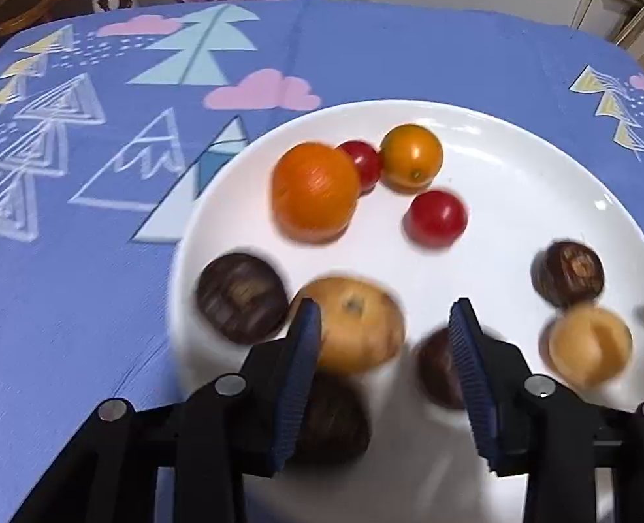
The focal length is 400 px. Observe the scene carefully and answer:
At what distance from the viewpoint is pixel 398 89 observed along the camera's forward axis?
0.953 ft

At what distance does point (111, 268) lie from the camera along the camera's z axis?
0.206m

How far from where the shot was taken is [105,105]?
0.888 feet

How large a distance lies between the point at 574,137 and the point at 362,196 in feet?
0.687

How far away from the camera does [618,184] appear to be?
26.2 centimetres

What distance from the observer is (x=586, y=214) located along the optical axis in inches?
8.36

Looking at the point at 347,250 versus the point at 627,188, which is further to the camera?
the point at 627,188

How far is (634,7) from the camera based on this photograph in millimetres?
878

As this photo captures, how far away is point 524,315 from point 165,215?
0.209 m

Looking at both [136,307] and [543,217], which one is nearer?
[136,307]

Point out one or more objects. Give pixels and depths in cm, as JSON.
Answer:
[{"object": "white plate", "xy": [521, 174], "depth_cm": 23.5}, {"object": "smaller orange fruit", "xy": [411, 157], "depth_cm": 21.2}]

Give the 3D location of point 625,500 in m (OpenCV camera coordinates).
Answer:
(0.053, 0.048, 0.049)

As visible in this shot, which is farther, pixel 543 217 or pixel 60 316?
pixel 543 217

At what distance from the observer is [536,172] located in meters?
0.231

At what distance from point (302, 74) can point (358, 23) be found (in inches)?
4.08

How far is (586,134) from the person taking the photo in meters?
0.288

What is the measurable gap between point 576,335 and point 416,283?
0.086 metres

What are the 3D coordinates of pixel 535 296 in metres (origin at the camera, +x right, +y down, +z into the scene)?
(0.115, 0.022, 0.197)
